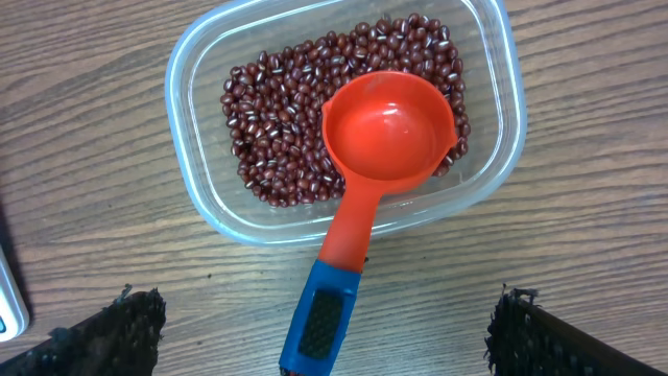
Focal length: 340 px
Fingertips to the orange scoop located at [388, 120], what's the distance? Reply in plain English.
From the end effector fingertips to the orange scoop located at [388, 120] it is 0.120 meters.
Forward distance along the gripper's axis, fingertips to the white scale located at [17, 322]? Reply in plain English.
Depth-wise, along the approach, the white scale located at [17, 322] lies in front of the fingers by 0.106 meters.
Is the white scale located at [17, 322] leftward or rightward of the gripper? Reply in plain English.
Horizontally, the white scale located at [17, 322] is offset from the gripper to the left.
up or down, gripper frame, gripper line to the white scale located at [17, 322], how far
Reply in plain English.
The TCP, moving up or down in the tool frame to center on the white scale located at [17, 322], needs to go 0.118 meters down.
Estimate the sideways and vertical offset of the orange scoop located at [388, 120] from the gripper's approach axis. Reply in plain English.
The sideways and vertical offset from the gripper's axis to the orange scoop located at [388, 120] is 0.031 meters right and 0.026 meters up.
